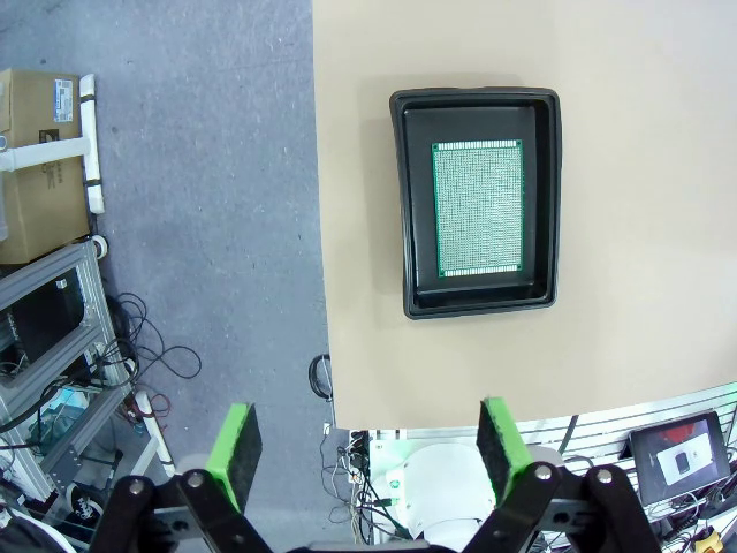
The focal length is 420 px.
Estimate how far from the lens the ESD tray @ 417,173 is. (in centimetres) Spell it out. Thirty-four centimetres.
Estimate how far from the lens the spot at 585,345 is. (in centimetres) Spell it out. Forty centimetres.
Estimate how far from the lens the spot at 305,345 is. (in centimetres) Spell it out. One hundred forty-one centimetres.
